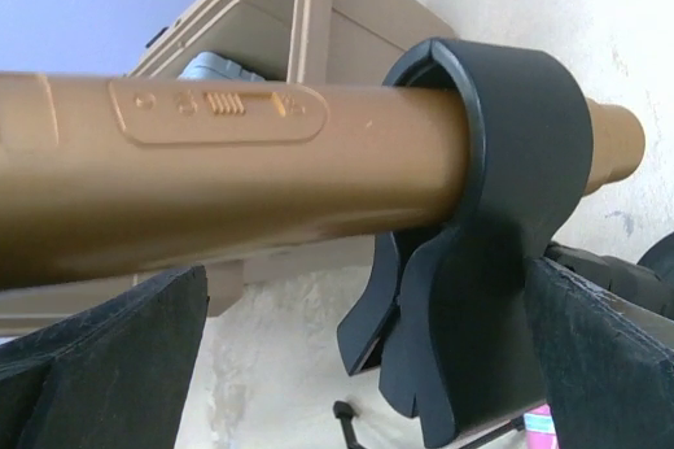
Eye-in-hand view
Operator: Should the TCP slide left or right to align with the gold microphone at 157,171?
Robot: left
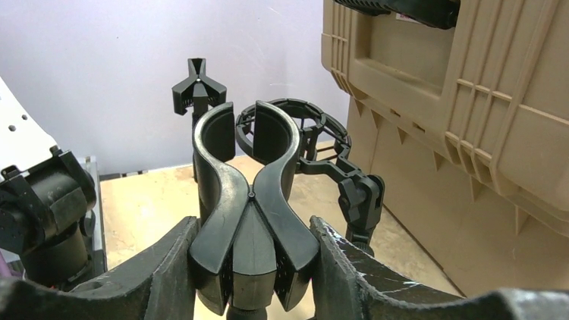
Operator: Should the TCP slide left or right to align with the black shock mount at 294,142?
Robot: right
